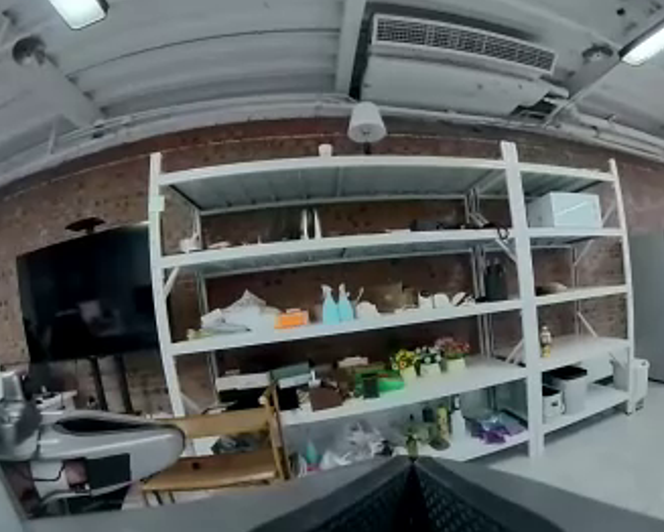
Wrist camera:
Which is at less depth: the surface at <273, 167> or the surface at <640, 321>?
The surface at <273, 167>.

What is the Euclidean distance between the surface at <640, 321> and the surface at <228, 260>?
Approx. 336 centimetres.

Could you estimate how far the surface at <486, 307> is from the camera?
Approx. 143 centimetres.

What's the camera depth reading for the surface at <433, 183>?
Approx. 192 centimetres.

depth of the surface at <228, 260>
Approx. 158 centimetres.

